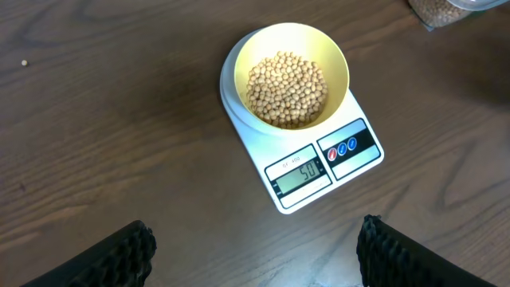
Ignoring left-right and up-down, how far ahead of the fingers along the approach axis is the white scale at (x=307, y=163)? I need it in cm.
Roughly 20.0 centimetres.
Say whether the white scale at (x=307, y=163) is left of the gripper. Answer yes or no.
no
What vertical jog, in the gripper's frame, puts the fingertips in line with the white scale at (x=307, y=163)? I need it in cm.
Move the gripper 8.7 centimetres down.
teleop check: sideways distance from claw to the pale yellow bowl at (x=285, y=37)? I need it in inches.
Should be 1.3 inches to the right.
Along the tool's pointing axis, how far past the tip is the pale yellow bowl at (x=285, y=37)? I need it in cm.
Around 24.2 centimetres forward.
